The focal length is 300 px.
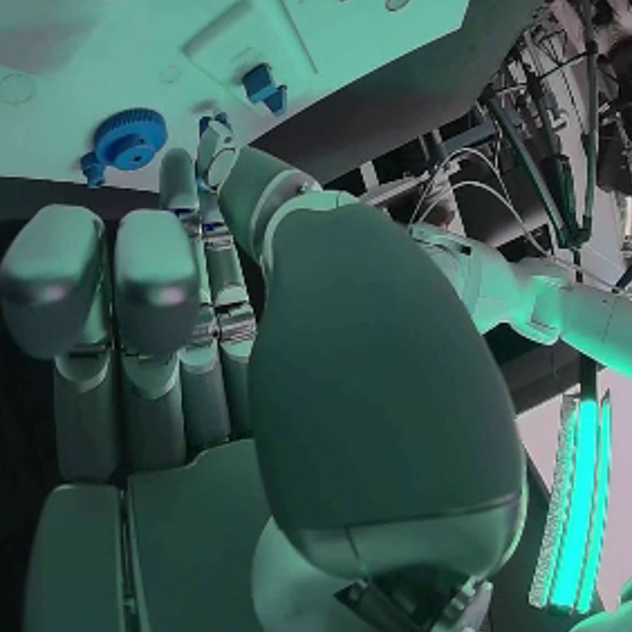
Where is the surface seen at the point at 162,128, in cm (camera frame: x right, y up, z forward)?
(-12.0, 11.6, 19.7)

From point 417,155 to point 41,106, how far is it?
5.590ft

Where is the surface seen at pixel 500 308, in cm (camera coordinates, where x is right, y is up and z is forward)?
(24.8, 0.1, 36.8)

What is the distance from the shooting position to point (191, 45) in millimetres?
144

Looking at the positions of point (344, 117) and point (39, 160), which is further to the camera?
point (344, 117)

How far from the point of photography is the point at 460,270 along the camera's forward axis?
0.329m

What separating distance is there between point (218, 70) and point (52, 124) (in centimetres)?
12.2

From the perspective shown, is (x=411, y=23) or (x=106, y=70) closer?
(x=106, y=70)

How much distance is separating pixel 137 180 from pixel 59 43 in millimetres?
197

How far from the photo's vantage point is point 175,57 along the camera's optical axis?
5.80 inches

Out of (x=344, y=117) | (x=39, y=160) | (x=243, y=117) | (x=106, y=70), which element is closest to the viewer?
(x=106, y=70)

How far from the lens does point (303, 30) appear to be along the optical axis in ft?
0.554

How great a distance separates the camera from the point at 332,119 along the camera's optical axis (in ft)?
1.192

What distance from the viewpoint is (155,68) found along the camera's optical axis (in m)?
0.147

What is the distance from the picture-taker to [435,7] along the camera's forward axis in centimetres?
19.3

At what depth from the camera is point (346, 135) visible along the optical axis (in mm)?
437

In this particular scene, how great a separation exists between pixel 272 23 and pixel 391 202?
156.2 centimetres

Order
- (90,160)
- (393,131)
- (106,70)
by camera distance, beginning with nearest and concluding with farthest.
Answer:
(106,70) < (90,160) < (393,131)

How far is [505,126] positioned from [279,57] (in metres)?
0.603

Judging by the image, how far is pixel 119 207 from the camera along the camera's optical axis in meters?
0.317

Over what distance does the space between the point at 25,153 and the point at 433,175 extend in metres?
1.538

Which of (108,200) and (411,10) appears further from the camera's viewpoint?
(108,200)

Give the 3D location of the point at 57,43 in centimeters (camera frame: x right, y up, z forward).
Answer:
(-13.0, 10.7, 8.8)
